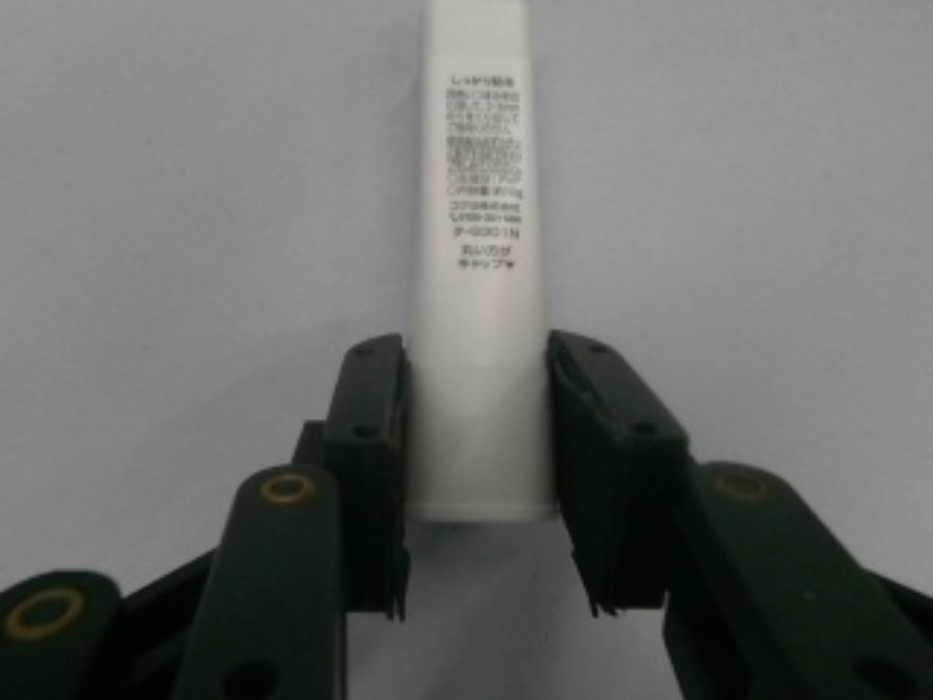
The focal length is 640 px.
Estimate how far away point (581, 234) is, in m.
0.123
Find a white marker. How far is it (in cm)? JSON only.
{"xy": [479, 418], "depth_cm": 8.6}
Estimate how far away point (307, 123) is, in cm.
12.7
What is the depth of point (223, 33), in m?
0.131
